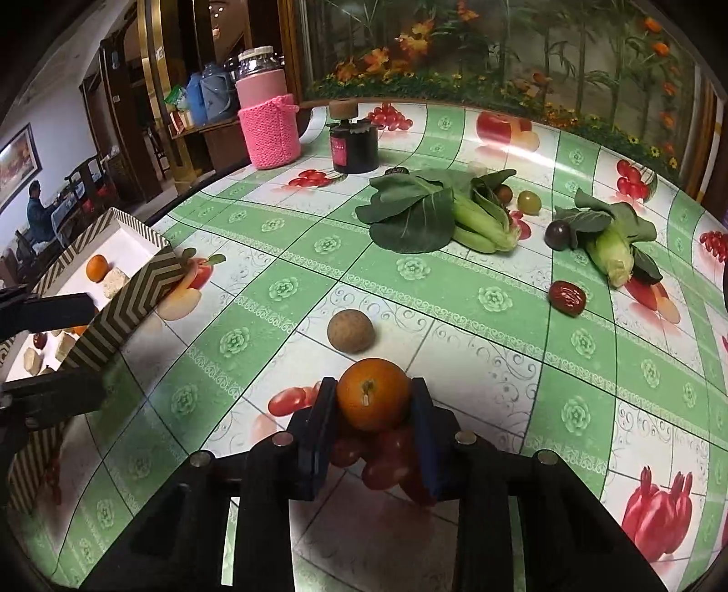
Depth of the dark jar at (355, 145) from the viewer? (Unit: centimeters)
27.5

Quick one: depth of the red date at (567, 298)? (Unit: centimeters)
14.5

The brown round fruit at (351, 329) vs the orange at (373, 400): how much deeper into the scene is the first? (Unit: centimeters)
3.6

How far does the camera sit from the pink knit-covered jar at (269, 130)? (Unit: centimeters)
29.6

